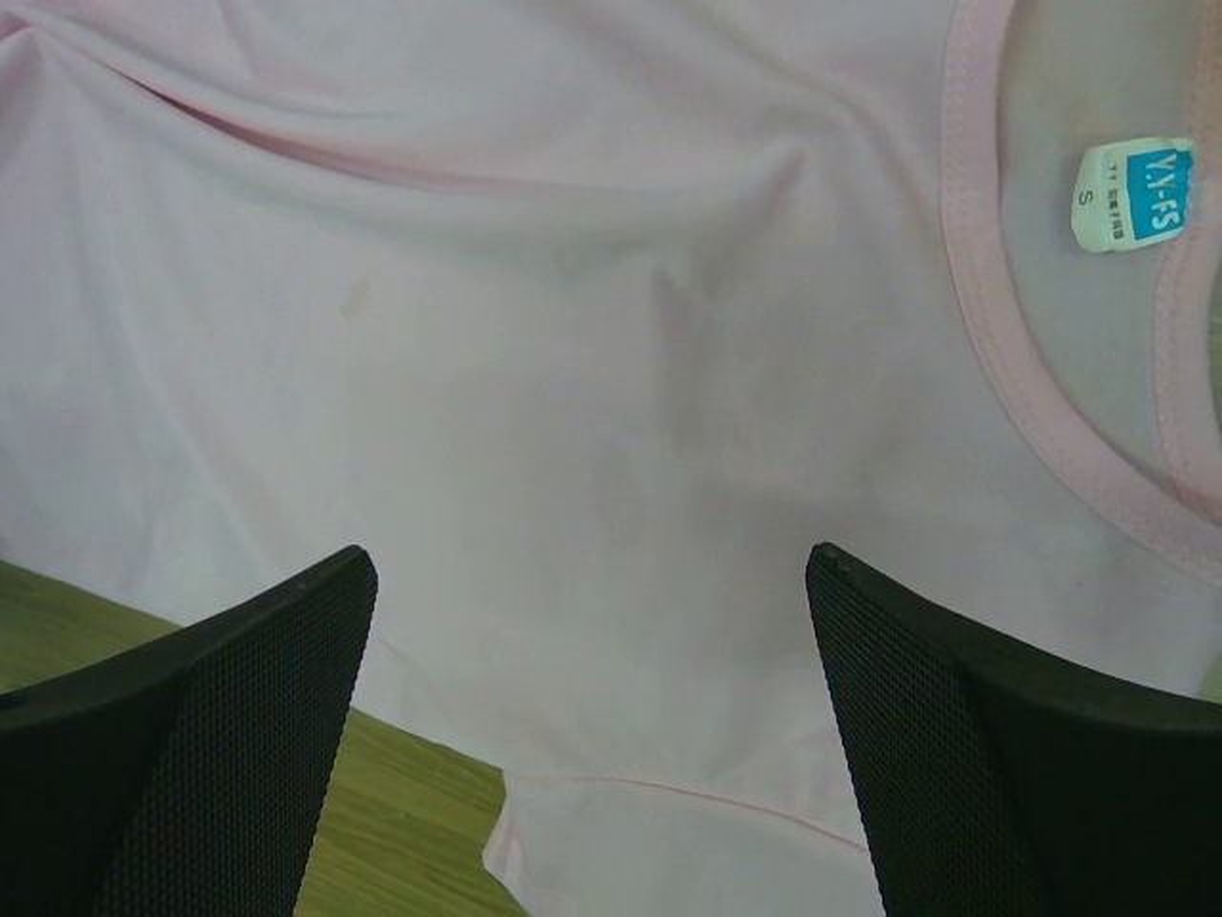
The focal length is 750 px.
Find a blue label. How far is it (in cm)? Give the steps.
Pixel: (1159, 176)
Edges: (1159, 149), (1159, 234)
Size in the image = 234 − 149 = 85 px
Physical size ≈ 2.0 cm
Depth = focal length × physical size ÷ size in the image = 750 × 2.0 ÷ 85 = 17.6 cm
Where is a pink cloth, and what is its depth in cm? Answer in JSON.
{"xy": [587, 306], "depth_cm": 25.1}
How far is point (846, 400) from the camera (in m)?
0.22
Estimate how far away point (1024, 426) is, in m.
0.21
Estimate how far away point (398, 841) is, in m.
0.34
